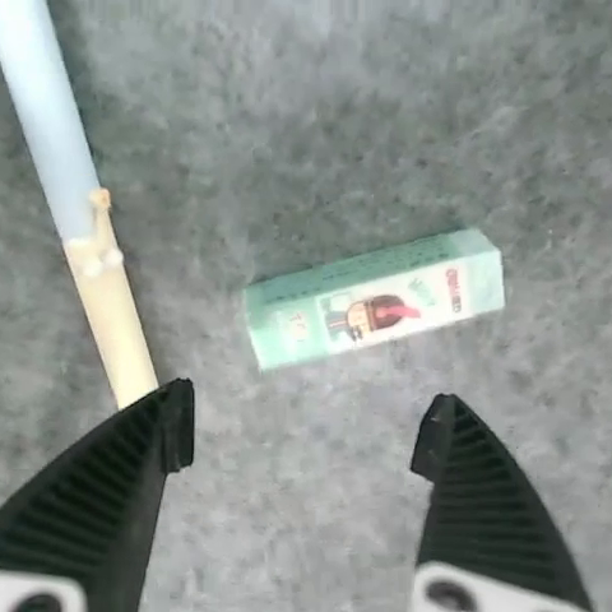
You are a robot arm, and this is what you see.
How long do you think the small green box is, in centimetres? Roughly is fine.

6cm

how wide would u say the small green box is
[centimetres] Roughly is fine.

2cm

